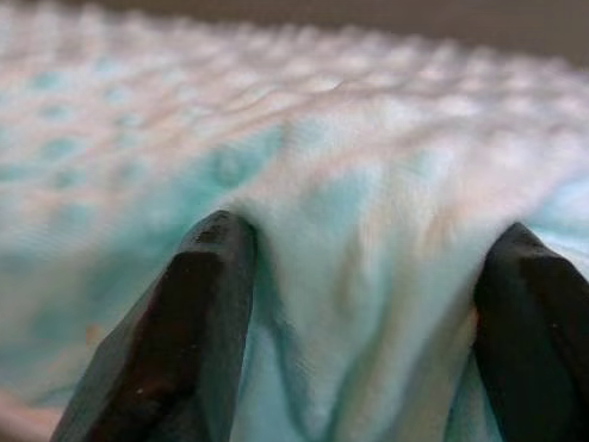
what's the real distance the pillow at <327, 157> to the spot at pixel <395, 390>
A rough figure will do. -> 0.04 metres or so.
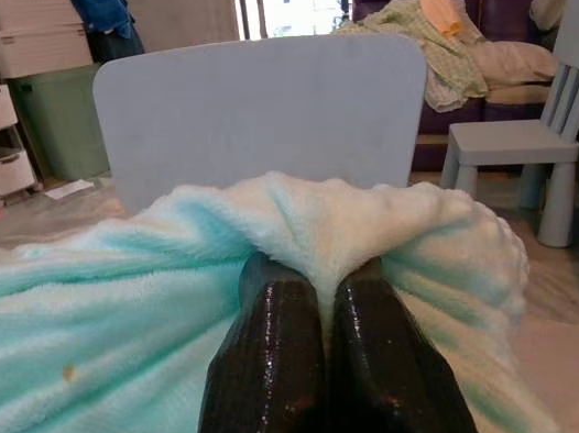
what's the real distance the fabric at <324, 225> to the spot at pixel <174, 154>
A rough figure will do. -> 0.43 metres or so.
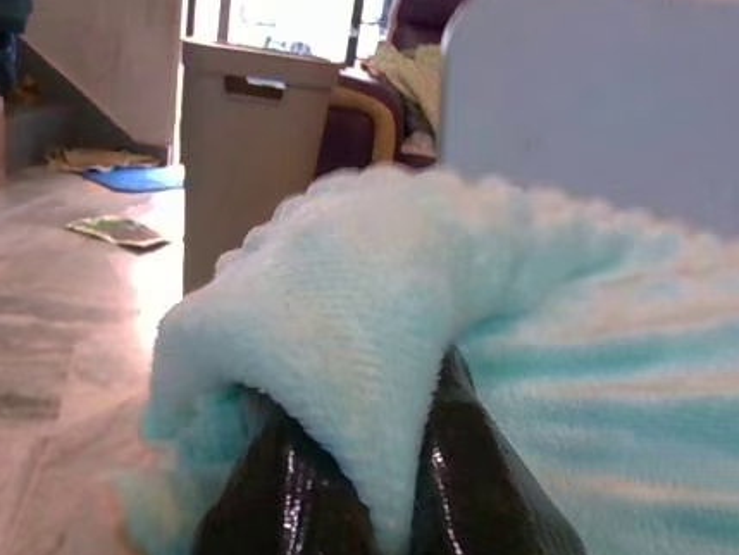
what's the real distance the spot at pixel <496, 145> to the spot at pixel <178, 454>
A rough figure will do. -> 0.33 metres or so.
